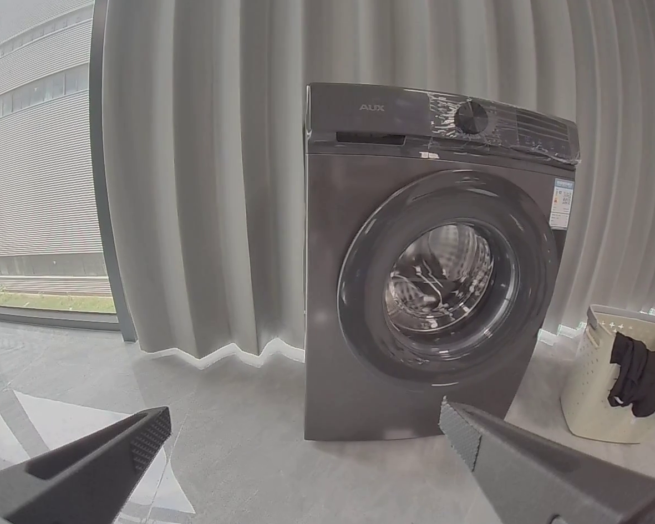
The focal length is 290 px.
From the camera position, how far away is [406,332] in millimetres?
655

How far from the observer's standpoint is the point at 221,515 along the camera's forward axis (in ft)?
1.572

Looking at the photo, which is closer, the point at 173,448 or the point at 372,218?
the point at 372,218

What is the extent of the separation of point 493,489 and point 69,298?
185.9cm

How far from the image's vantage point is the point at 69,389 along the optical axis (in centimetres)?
73.7

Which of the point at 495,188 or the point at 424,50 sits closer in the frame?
the point at 495,188

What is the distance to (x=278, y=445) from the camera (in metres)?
0.691

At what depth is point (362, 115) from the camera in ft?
1.508

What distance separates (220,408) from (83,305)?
108.2cm

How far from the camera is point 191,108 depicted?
30.30 inches

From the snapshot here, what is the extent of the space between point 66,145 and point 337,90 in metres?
1.285

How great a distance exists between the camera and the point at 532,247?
52.7 cm

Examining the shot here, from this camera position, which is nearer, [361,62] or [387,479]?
[387,479]

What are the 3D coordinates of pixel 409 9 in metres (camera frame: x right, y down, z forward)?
(0.295, -0.851, 0.774)

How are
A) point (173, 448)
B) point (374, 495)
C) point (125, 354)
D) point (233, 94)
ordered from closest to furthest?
point (374, 495) < point (173, 448) < point (233, 94) < point (125, 354)

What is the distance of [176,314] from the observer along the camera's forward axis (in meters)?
0.971

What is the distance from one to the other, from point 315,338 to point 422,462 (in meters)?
0.464

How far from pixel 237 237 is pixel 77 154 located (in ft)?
2.926

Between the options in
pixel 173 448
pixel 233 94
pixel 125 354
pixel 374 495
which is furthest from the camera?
pixel 125 354

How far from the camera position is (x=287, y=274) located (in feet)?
3.224

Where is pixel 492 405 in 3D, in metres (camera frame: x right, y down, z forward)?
(0.465, 0.392, 0.696)

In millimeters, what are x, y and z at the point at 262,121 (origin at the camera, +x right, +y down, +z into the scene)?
(-197, -438, 826)

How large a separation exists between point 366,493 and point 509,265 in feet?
1.993
